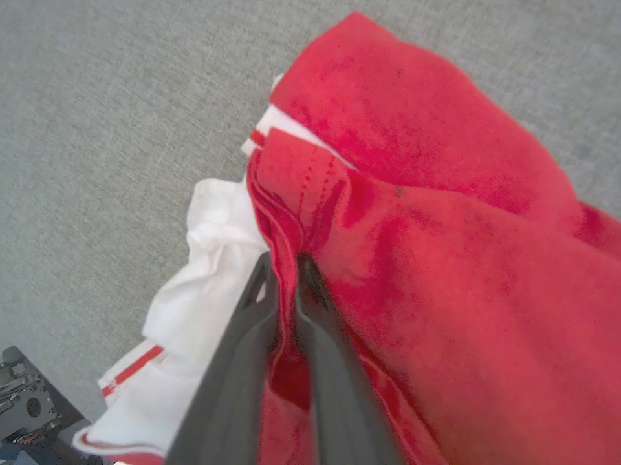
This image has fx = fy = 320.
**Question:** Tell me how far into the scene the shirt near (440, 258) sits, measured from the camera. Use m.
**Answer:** ~0.090 m

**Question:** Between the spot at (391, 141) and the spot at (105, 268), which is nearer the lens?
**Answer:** the spot at (391, 141)

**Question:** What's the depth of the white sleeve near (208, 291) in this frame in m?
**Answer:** ~0.101 m

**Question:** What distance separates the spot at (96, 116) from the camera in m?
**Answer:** ~0.123 m

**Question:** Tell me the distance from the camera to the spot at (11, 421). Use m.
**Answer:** ~0.144 m

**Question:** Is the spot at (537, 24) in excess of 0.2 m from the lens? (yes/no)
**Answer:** no

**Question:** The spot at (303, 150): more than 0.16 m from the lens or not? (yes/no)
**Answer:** no

